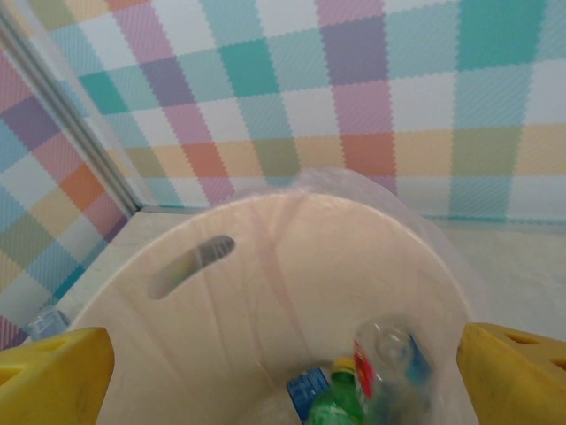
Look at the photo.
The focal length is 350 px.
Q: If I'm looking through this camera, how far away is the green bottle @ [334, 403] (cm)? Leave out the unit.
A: 33.8
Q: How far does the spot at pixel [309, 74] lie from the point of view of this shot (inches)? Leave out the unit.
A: 21.3
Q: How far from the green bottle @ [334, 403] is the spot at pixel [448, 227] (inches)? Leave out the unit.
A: 15.5
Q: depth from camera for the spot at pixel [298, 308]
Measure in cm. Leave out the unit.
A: 38.5
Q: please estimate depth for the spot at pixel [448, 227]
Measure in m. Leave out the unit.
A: 0.603
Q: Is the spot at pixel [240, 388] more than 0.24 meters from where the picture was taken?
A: Yep.
